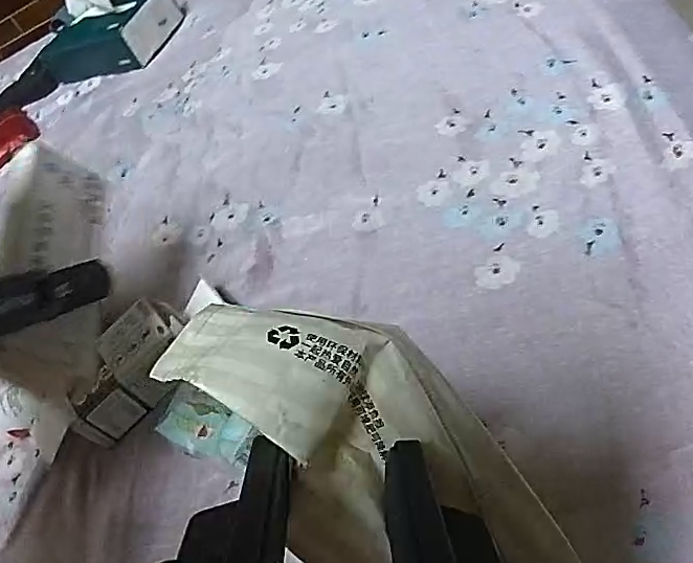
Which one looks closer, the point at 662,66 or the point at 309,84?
the point at 662,66

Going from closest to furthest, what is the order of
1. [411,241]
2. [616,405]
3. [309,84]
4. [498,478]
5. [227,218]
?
[498,478]
[616,405]
[411,241]
[227,218]
[309,84]

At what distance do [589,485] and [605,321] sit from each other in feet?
0.244

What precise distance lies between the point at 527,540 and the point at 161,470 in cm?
23.5

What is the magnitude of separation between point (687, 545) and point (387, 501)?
6.56 inches

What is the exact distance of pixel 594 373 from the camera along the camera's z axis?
0.255m

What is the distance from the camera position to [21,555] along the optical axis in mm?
306

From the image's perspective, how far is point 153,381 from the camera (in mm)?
322

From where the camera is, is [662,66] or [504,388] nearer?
[504,388]

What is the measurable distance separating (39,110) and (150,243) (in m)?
0.344

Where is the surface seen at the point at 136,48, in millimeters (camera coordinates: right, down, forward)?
(-205, -230, 580)

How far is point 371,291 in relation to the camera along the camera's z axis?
327 mm

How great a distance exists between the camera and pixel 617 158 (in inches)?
12.47

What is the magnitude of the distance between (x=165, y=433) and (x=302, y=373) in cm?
20.2

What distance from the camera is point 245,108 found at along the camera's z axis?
0.477 metres

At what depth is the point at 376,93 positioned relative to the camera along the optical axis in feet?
1.404

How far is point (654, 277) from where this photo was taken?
268 mm

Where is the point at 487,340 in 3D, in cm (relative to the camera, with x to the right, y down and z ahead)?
(6.4, 2.7, 28.5)

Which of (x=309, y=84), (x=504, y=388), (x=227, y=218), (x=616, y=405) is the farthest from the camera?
(x=309, y=84)

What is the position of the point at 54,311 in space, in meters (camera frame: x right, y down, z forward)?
(-0.105, 0.011, 0.216)

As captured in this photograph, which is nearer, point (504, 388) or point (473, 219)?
point (504, 388)

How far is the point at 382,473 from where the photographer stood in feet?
0.369

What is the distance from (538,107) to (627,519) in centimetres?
24.4
